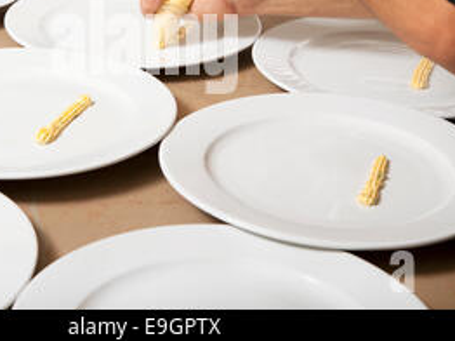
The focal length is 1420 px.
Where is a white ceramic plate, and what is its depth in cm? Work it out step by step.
Pixel: (209, 274)
Edge pixels: (39, 274), (421, 305)
Size in pixels = √((421 - 39)² + (305 - 274)²) = 383 px
Actual size ≈ 28.5 cm
Depth = focal length × actual size / size in pixels = 1420 × 28.5 / 383 = 105.7 cm
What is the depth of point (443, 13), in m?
1.169
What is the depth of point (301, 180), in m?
1.182
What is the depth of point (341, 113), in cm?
128.3
